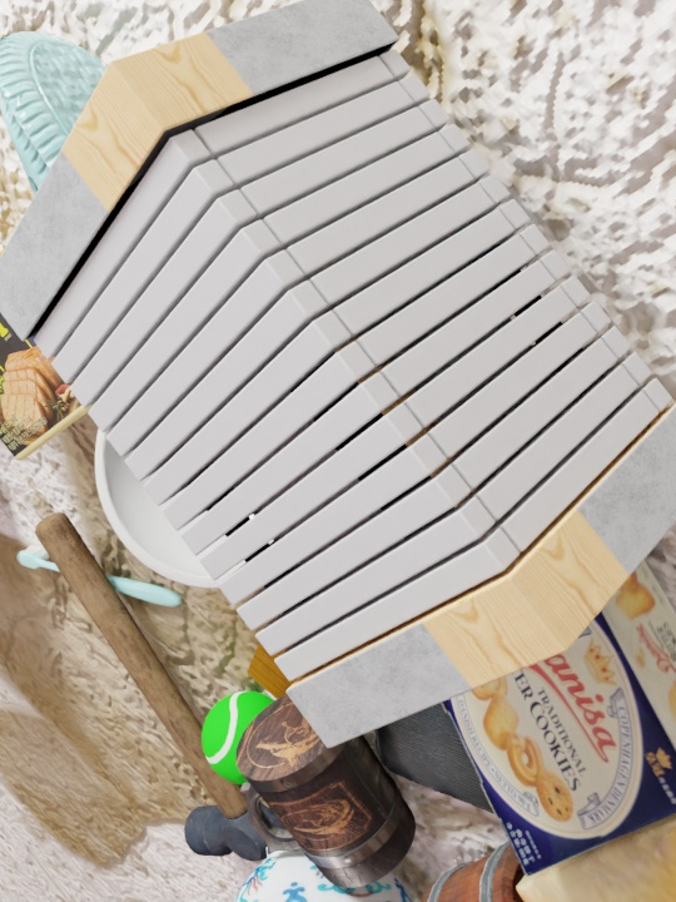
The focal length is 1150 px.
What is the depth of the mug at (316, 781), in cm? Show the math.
Edges: (265, 709), (392, 870)
Real size ~ 13.7 cm
Apparent size = sqrt((392 - 265)**2 + (870 - 709)**2) = 205 px
Distance = focal length * real size / apparent size = 1150 * 13.7 / 205 = 76.9 cm
